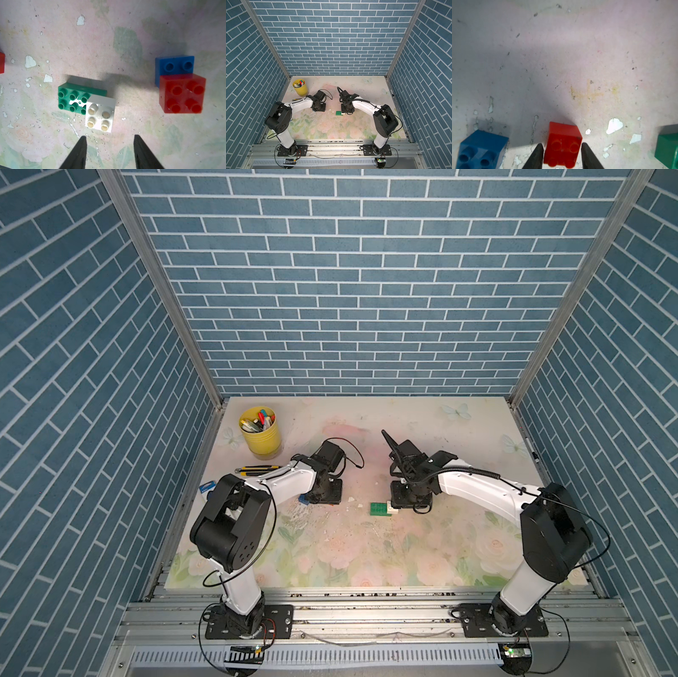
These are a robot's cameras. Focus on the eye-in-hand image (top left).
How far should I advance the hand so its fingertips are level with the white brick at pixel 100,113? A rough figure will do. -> about 21 millimeters
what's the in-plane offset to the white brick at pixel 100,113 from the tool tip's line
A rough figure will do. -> left 8 millimeters / up 9 millimeters
